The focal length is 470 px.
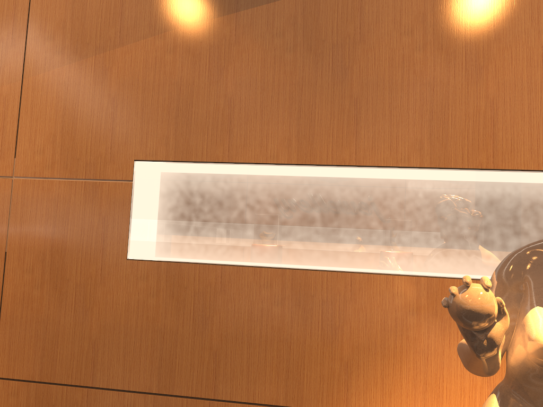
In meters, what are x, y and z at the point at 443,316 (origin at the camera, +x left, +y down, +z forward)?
(-0.62, 0.41, 1.71)

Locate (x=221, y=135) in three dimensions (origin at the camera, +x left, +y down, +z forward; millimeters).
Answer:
(201, -273, 1887)

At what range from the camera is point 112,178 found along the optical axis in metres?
1.94

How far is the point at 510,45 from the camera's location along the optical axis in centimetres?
176

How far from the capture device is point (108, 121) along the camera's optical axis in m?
1.96

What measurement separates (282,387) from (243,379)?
0.15m

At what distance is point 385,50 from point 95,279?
1471 millimetres

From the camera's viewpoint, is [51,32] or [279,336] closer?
[279,336]

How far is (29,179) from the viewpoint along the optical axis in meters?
1.99

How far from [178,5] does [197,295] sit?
120 centimetres

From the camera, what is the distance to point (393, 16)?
1831mm

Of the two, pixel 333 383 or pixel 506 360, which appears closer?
pixel 506 360

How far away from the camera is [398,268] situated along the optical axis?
1.75m

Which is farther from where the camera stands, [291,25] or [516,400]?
[291,25]

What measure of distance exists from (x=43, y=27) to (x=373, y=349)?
6.28ft

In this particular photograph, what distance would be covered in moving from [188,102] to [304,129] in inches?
19.2

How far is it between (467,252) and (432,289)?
184mm

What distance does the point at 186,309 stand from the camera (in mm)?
1844

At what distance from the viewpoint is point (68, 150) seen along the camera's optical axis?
1.97m

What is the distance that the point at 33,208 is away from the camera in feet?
6.48

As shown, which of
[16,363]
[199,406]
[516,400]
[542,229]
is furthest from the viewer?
[16,363]

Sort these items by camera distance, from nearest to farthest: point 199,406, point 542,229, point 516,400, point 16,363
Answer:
point 516,400
point 542,229
point 199,406
point 16,363

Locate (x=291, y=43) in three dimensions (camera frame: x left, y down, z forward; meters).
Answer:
(-0.08, -0.64, 1.88)
